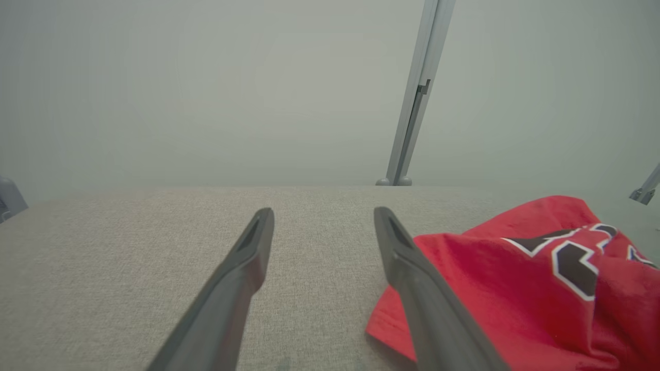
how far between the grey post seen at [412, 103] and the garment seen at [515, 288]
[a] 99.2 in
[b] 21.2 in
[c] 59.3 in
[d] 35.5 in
b

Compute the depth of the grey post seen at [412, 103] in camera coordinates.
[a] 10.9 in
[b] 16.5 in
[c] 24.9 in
c

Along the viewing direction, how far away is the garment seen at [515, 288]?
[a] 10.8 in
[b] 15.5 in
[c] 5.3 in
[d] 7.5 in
d

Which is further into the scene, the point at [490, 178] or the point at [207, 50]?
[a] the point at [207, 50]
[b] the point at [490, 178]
b

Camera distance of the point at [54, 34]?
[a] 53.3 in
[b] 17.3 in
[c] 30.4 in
b

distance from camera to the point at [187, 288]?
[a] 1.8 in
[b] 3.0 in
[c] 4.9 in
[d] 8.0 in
d

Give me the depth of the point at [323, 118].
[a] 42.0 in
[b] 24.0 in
b

